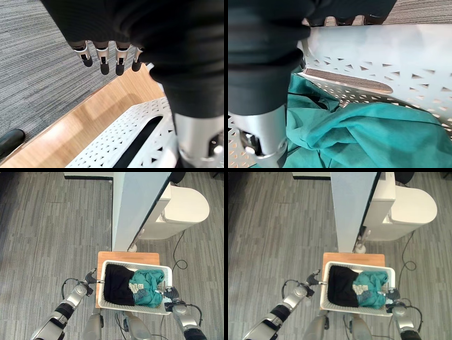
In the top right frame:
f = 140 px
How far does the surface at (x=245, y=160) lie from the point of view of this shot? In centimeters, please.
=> Around 20.5 cm.
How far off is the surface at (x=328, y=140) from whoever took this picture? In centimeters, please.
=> Around 13.6 cm.
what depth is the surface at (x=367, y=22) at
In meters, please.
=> Around 0.109 m.
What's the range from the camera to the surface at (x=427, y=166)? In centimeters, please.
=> Around 11.3 cm.
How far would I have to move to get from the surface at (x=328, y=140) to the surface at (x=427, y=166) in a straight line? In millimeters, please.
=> Around 84 mm.
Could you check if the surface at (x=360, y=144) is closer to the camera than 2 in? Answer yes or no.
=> No.
